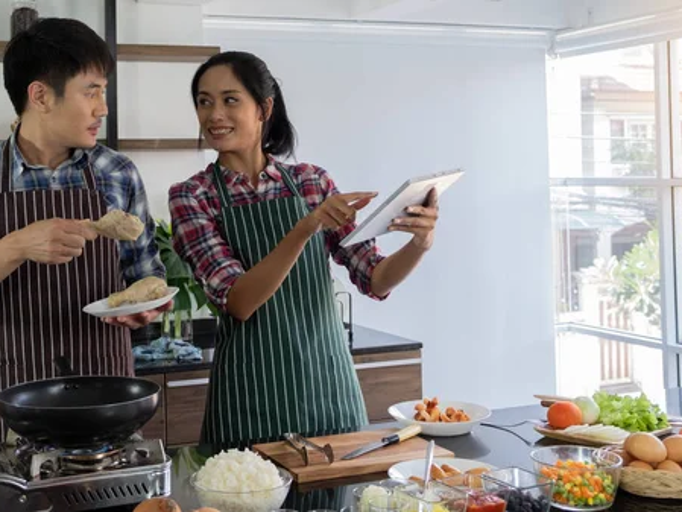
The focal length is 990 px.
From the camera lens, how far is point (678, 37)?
510 cm

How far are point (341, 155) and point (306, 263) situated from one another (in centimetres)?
259

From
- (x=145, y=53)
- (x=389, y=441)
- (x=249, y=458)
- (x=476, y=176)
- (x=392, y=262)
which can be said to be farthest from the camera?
(x=476, y=176)

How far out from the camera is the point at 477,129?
223 inches

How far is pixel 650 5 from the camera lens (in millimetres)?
5222

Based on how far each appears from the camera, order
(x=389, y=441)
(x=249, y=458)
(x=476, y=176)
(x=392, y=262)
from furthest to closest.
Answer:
(x=476, y=176), (x=392, y=262), (x=389, y=441), (x=249, y=458)

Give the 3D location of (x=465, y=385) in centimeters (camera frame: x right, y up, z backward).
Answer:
(72, -74, -572)

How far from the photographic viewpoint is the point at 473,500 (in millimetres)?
1658

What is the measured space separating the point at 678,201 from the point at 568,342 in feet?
3.94

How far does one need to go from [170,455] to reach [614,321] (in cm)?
421

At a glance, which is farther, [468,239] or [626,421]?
[468,239]

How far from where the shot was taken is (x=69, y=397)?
2005mm

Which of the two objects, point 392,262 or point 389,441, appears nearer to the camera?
point 389,441

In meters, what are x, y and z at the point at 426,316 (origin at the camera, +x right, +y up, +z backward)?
(0.48, -0.34, -5.57)

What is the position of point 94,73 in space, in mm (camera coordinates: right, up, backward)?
(-607, 450, -2433)

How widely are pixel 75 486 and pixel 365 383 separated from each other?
7.75 ft

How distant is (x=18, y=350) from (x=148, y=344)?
1738 mm

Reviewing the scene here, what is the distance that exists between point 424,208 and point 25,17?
2408 mm

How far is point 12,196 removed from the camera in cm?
248

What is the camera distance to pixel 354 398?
8.85 feet

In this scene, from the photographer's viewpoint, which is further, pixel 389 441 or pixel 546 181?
pixel 546 181

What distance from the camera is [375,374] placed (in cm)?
412

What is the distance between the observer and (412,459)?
213 centimetres
